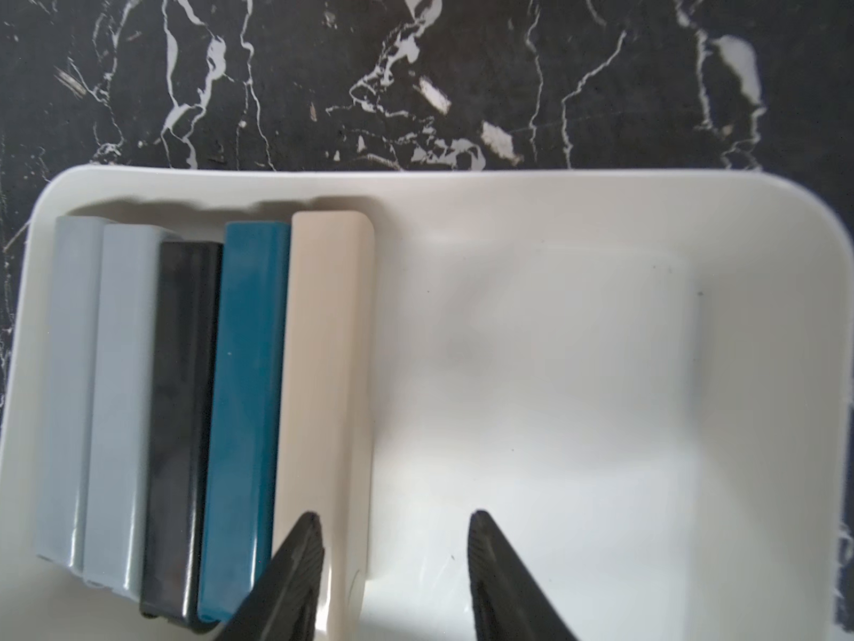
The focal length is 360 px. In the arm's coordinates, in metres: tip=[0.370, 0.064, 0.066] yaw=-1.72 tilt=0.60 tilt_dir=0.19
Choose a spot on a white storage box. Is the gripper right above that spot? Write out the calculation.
White storage box: at (616, 330)
Where the gripper would land: (428, 471)
Gap right in the picture ≈ 0.070 m
Gap up in the picture ≈ 0.052 m
Picture right, in the arm's axes = (cos(yaw), sin(yaw)) = (cos(-1.72), sin(-1.72)) = (-0.149, -0.989)
Picture up, in the arm's axes = (-sin(yaw), cos(yaw)) = (0.989, -0.149)
Move = gap right · picture right + gap up · picture up = 0.070 · (-0.149, -0.989) + 0.052 · (0.989, -0.149) = (0.041, -0.077) m
Target = tip + move = (0.370, 0.064) + (0.041, -0.077) = (0.411, -0.013) m
Length of the move = √(0.041² + (-0.077)²) = 0.087 m
Lined up (within 0.02 m)? 0.087 ≥ 0.02, so no
